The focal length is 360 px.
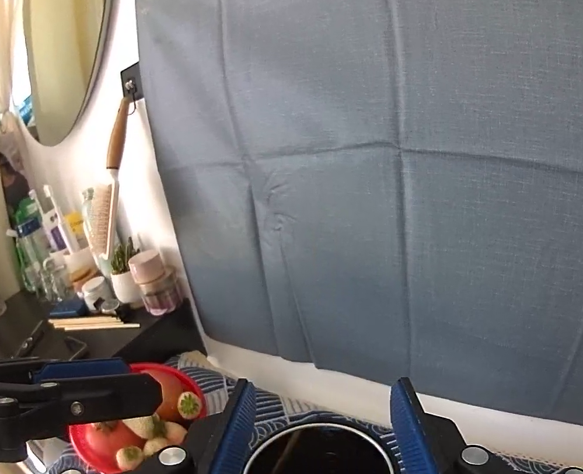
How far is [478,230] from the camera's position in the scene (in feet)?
1.007

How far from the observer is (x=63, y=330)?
58.4 cm

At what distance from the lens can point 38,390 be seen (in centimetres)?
9.7

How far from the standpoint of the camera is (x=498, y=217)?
29.1 cm

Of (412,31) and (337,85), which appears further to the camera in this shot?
(337,85)

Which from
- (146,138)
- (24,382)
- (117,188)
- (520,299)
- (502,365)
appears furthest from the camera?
(146,138)

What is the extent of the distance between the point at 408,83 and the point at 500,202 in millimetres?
136

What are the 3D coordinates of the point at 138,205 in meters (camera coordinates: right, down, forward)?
(-0.273, -0.064, 0.603)

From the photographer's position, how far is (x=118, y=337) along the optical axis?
21.12 inches

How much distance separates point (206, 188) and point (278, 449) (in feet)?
1.192

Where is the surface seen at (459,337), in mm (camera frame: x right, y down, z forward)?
(186, 106, 355)

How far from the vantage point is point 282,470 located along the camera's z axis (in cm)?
22.1

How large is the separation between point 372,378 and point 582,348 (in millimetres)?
279

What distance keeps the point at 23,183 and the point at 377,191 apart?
1048 mm

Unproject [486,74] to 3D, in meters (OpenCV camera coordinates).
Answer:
(0.162, -0.149, 0.256)

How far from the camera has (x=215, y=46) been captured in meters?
0.395

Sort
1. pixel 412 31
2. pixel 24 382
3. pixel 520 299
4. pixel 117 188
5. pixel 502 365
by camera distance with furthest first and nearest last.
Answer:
1. pixel 117 188
2. pixel 502 365
3. pixel 520 299
4. pixel 412 31
5. pixel 24 382

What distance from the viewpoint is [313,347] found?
48.6cm

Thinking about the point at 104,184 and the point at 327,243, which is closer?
the point at 327,243

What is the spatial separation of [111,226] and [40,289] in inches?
20.37

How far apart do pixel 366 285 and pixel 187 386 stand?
0.259 m

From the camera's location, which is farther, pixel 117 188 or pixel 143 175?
pixel 143 175

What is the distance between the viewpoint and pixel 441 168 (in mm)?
309
